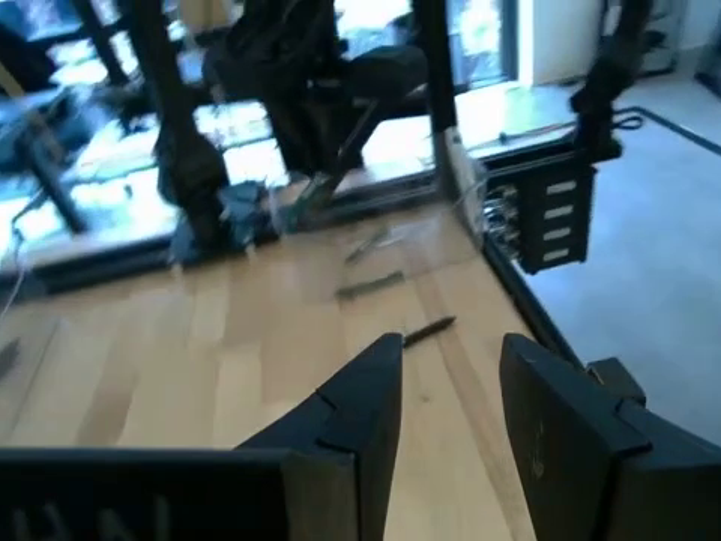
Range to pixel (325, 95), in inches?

Somewhere near 14.8 in.

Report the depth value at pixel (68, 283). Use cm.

75.7 cm from the camera.

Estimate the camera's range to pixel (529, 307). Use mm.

522 mm or so.

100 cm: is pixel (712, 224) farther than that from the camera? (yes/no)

yes

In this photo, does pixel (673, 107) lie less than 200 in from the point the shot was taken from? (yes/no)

yes

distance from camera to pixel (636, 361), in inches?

It's about 51.4 in away.

